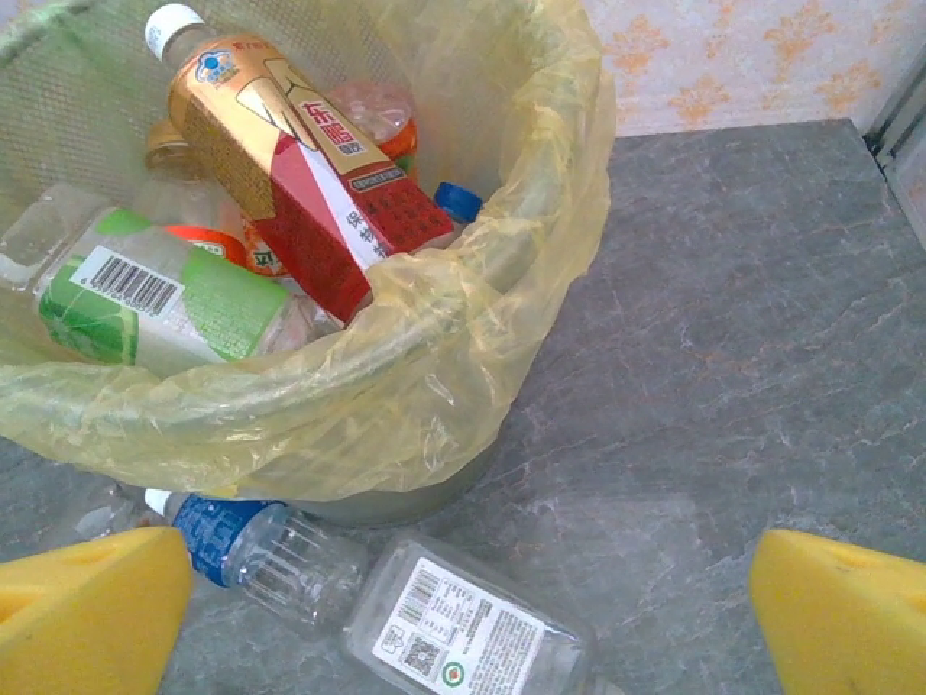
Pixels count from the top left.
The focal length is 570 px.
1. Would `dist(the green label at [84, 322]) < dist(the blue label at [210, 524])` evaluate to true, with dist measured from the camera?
yes
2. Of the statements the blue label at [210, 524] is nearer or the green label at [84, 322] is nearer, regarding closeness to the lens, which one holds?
the green label is nearer
